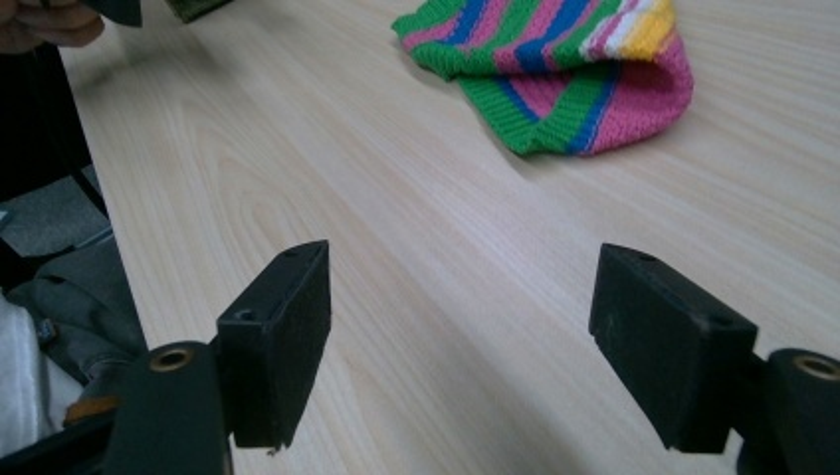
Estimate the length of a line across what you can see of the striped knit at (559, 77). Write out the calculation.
Physical size ≈ 12.2 cm
Edges: (440, 77), (690, 77)
Size in pixels = 690 - 440 = 250 px
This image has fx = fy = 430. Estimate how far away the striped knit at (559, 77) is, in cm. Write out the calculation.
Depth = focal length × physical size / size in pixels = 430 × 12.2 / 250 = 21.0 cm
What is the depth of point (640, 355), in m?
0.081
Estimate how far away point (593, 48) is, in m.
0.188
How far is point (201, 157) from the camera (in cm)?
25.8
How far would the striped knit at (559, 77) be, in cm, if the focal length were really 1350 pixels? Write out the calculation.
Depth = focal length × physical size / size in pixels = 1350 × 12.2 / 250 = 65.9 cm
